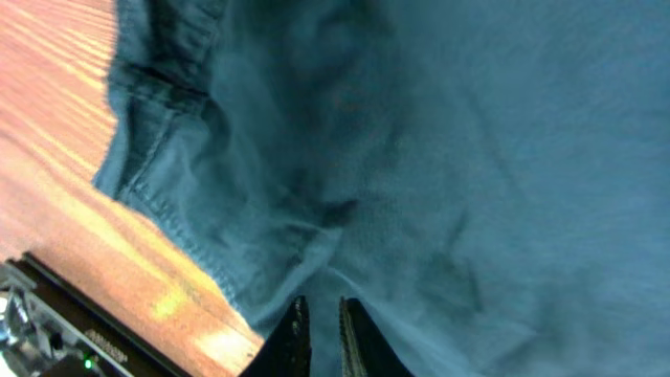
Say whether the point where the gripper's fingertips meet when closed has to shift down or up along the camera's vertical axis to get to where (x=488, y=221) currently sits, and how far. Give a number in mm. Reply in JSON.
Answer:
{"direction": "up", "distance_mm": 21}

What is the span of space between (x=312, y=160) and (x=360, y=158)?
0.025 meters

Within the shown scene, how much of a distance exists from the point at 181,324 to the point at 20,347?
0.217 m

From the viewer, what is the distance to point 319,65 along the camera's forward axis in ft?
0.470

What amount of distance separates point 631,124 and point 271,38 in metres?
0.135

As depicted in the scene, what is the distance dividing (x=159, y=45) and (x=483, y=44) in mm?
152

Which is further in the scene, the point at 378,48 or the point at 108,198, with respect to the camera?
the point at 108,198

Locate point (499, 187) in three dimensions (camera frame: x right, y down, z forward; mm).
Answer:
(63, 0, 128)

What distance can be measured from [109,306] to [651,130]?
1.238 feet

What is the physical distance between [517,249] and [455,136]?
0.051 m

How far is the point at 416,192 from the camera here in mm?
143

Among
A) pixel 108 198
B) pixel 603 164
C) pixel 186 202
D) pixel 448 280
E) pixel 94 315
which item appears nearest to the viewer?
pixel 603 164

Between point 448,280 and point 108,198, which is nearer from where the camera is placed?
point 448,280

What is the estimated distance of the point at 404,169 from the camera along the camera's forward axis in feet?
0.466

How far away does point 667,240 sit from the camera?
11.1 centimetres

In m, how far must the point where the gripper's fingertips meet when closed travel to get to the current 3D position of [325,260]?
0.080

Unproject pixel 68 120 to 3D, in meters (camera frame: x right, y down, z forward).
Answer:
(-0.183, -0.046, 0.234)

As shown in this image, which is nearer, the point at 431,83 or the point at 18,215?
the point at 431,83

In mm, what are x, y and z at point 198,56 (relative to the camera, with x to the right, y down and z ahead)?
(-66, -65, 168)

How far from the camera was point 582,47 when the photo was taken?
0.340 feet

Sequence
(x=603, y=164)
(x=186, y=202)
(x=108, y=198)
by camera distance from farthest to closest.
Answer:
(x=108, y=198) → (x=186, y=202) → (x=603, y=164)

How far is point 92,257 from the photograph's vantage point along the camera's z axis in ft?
0.930

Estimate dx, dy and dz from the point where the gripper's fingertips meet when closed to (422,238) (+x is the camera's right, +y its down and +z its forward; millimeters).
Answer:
(40, -13, 53)

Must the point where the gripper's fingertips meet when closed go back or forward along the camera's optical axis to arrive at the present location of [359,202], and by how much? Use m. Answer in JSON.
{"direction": "forward", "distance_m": 0.061}

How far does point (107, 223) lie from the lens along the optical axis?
256mm

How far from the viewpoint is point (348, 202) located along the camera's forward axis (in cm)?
15.9

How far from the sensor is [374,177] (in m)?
0.149
